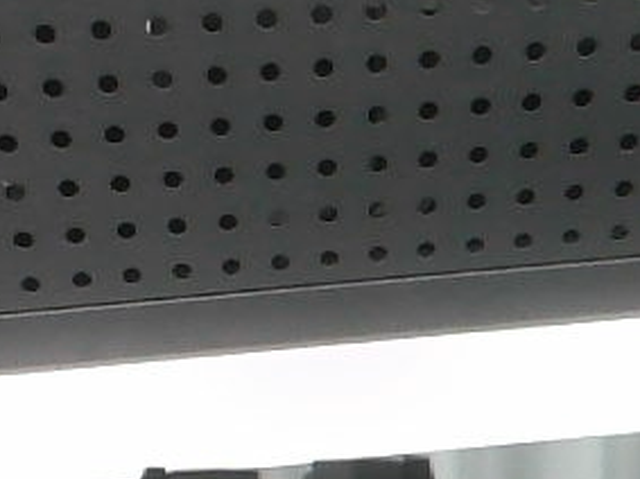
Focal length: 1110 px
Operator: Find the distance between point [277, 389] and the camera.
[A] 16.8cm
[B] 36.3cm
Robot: B
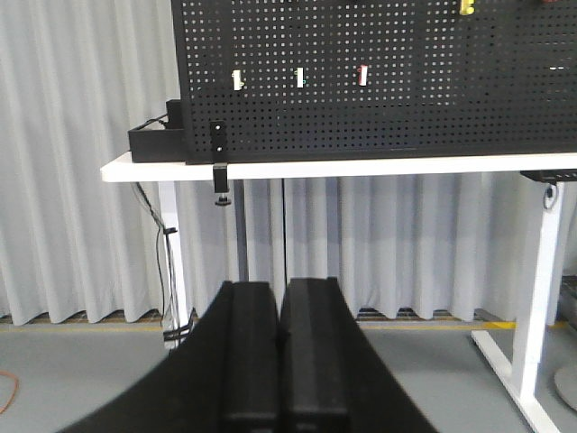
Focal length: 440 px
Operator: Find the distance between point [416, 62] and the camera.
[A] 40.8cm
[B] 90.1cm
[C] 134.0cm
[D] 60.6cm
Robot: B
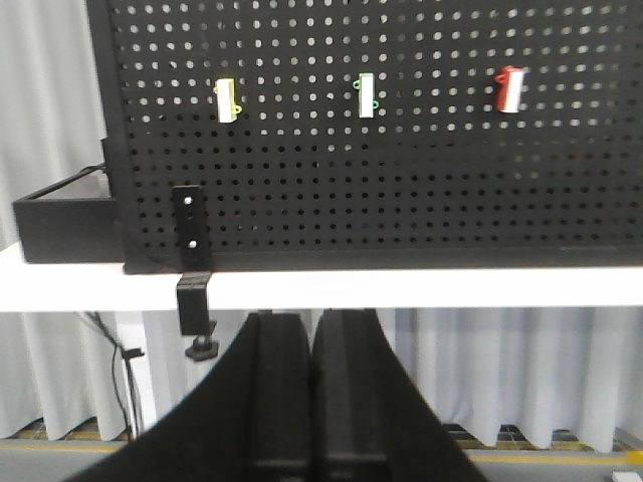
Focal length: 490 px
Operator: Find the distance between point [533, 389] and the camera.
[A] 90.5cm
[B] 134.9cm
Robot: B
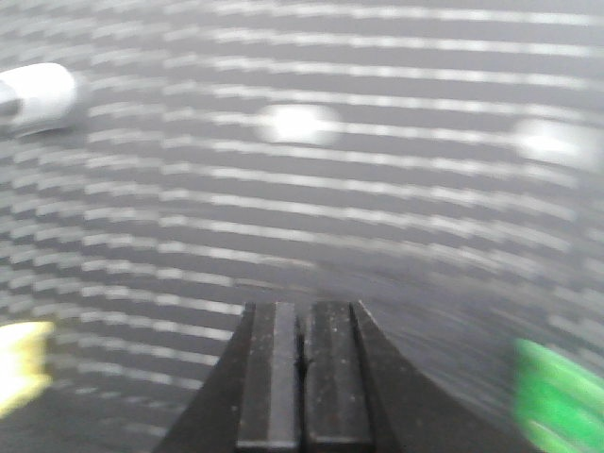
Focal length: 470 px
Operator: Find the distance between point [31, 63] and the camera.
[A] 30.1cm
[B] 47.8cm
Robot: A
